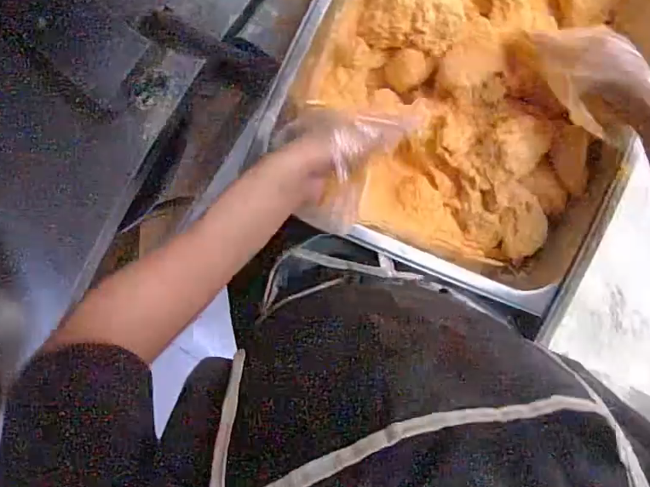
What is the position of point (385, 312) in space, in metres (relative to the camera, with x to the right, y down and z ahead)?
(0.048, 0.055, 0.417)

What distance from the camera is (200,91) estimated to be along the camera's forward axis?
0.56 metres

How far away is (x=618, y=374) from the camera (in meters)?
0.59

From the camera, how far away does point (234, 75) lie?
56.2cm

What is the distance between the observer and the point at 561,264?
1.521 ft

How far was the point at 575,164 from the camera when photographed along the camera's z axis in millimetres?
474

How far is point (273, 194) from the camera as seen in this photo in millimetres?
389

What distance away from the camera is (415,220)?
1.704 feet

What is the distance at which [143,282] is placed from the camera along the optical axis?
0.35 metres

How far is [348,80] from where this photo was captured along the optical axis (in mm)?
528
